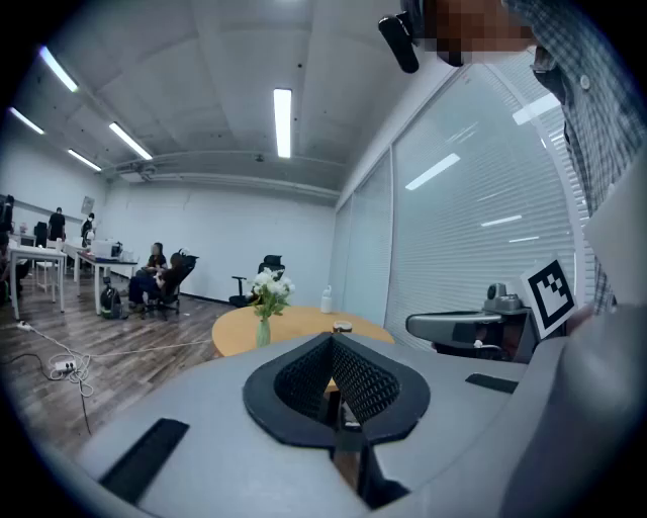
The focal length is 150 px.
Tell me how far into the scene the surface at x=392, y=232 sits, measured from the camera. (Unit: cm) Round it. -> 118 centimeters
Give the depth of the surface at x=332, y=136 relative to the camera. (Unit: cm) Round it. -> 249 centimeters
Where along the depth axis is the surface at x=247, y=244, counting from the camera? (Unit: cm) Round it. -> 316 centimeters
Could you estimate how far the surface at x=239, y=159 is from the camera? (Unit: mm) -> 2961 millimeters
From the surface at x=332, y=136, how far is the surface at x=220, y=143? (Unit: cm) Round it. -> 262 centimeters
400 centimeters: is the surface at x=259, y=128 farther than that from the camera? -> nope
